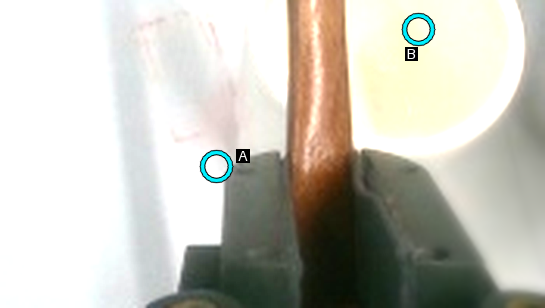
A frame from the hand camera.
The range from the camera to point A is 21.2 centimeters.
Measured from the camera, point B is 19.0 centimeters away.
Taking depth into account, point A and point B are 7.3 centimeters apart.
